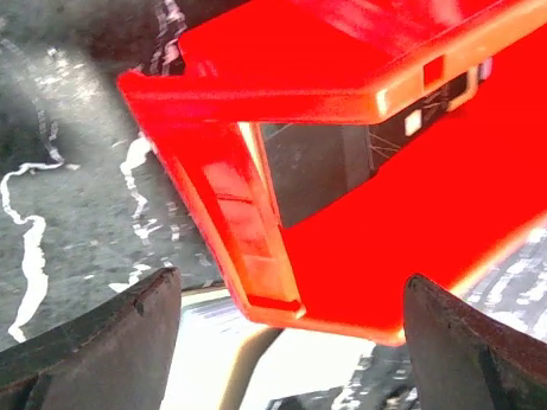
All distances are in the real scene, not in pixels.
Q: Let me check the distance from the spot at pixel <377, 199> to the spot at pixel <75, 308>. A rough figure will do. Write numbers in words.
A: Fourteen centimetres
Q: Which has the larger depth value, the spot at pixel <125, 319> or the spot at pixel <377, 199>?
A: The spot at pixel <377, 199>
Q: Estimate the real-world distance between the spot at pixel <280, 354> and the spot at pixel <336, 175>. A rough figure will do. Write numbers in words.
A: Eleven centimetres
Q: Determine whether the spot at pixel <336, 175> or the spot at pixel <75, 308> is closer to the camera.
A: The spot at pixel <75, 308>
